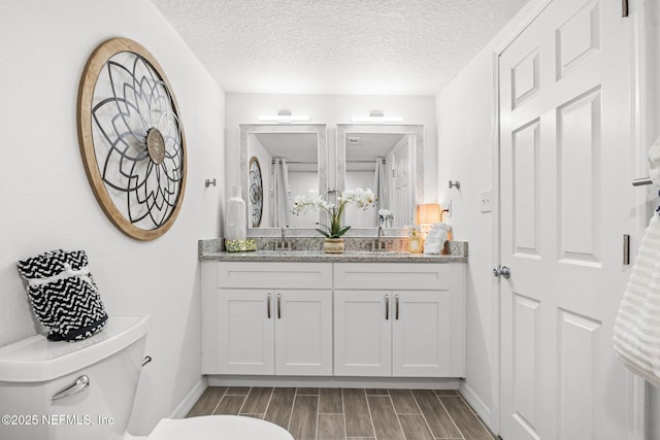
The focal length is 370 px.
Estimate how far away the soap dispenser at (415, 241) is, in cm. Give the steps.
Opposite edges: (415, 226), (415, 253)
Actual size ~ 21.5 cm
Size in the image = 253 - 226 = 27 px
Distance from the camera = focal length * actual size / size in the image = 370 * 21.5 / 27 = 294.6 cm
